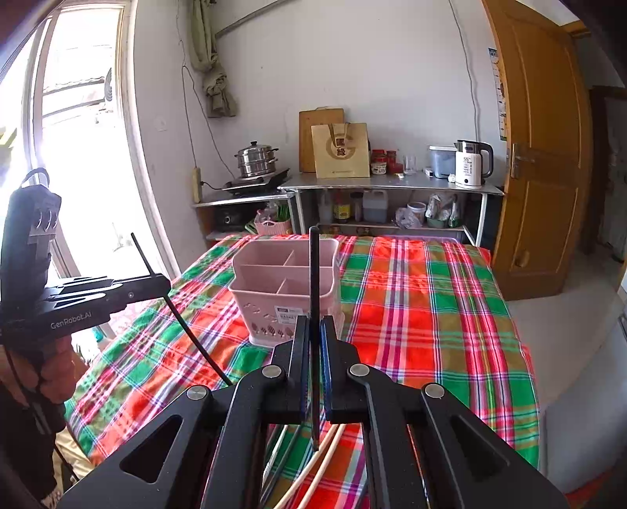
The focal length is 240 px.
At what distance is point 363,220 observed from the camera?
155.5 centimetres

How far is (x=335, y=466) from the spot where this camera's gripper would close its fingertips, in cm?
19.4

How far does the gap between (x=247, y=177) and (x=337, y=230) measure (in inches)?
27.61

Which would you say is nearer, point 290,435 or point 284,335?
point 290,435

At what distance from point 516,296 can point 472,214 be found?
2.073 feet

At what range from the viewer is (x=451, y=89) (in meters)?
1.025

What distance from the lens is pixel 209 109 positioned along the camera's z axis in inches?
54.75

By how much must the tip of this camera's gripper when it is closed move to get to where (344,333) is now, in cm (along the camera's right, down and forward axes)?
(5.0, 7.5, 24.1)

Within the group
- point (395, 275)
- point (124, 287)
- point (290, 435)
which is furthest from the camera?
point (395, 275)

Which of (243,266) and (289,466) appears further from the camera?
(243,266)

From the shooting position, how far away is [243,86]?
1378 mm

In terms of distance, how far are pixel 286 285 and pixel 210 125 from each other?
167.3 centimetres

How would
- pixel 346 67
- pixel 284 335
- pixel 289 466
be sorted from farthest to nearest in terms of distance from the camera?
pixel 346 67, pixel 284 335, pixel 289 466

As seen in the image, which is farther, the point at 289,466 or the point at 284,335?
the point at 284,335

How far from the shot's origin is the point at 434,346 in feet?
1.011

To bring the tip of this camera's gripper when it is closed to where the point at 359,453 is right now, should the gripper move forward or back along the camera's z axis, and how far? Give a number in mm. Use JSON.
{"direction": "forward", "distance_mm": 71}

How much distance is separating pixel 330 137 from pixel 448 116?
791 millimetres

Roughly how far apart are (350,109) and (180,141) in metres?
1.109

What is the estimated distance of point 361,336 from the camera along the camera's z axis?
0.356 meters

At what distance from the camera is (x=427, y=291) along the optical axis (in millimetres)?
421

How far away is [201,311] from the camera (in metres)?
0.444

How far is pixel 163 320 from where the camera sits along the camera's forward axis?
0.434m

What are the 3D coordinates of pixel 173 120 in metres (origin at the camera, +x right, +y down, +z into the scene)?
(-0.866, -0.890, 1.132)

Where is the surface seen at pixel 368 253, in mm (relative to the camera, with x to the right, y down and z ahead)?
(135, -23, 567)

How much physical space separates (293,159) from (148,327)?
58.23 inches

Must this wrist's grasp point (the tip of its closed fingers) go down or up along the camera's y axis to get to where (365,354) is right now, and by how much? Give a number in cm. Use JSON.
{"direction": "down", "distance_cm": 9.3}

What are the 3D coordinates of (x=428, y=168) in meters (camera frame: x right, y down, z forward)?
(0.743, -0.605, 1.327)
